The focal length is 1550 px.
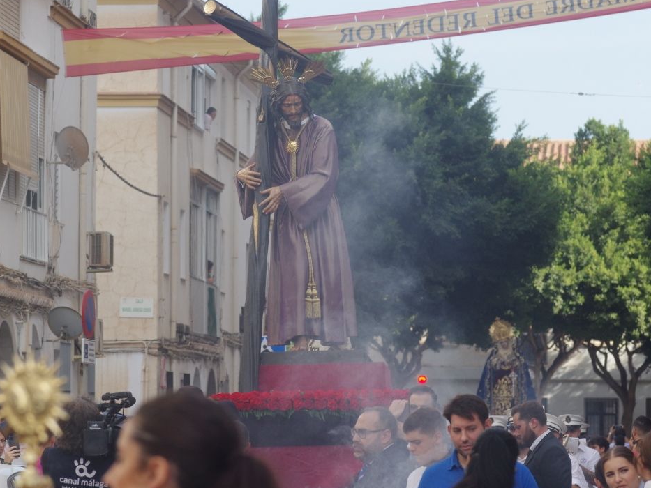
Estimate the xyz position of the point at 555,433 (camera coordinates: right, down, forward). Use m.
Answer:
(1.72, 1.42, 11.55)

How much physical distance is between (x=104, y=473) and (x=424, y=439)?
59.6 inches

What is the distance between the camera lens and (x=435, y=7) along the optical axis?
1678cm

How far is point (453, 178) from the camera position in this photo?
39018mm

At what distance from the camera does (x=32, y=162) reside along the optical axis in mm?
22876

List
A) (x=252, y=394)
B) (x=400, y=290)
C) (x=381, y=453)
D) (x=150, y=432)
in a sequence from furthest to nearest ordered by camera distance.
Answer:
(x=400, y=290) > (x=252, y=394) > (x=381, y=453) > (x=150, y=432)

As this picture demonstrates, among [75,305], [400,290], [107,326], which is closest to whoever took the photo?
[75,305]

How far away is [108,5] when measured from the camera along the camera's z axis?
32.3 metres

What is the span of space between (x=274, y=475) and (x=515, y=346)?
76.6 feet

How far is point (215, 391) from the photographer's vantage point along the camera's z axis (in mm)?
38023

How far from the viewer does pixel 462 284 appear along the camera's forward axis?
39594 millimetres

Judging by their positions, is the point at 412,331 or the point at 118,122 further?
the point at 412,331

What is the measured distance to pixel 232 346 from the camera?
39.4m

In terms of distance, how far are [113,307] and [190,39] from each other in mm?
14575

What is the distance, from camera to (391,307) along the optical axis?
130ft

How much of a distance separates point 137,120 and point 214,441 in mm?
29626

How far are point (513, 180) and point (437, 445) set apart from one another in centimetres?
3315

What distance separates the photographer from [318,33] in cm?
1708

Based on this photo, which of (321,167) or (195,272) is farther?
(195,272)

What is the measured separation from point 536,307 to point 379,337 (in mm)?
9826

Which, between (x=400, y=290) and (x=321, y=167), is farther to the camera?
(x=400, y=290)

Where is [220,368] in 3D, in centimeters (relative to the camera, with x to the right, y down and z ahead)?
(-261, 309, 3839)

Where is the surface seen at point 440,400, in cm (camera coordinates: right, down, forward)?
(390, 530, 5243)
